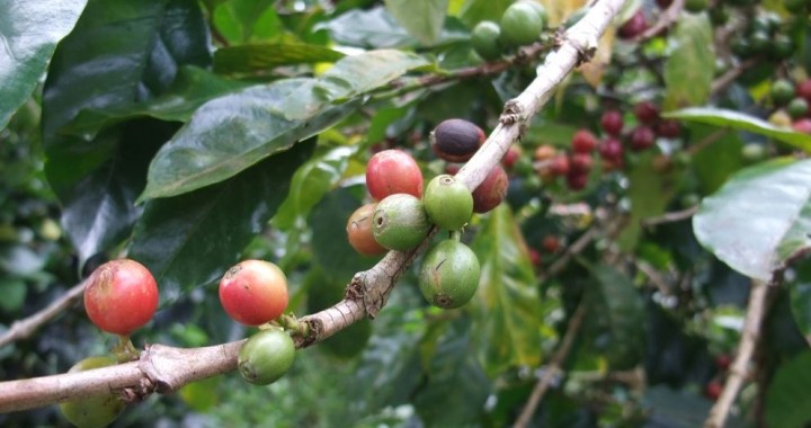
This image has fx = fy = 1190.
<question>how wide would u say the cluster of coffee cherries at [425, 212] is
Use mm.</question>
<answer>Approximately 31 mm.</answer>
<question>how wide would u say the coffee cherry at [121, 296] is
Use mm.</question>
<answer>Approximately 14 mm.</answer>
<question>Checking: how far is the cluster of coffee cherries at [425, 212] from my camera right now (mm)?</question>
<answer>Approximately 217 mm.</answer>
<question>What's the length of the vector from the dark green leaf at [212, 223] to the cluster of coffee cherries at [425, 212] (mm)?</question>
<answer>Approximately 80 mm.</answer>
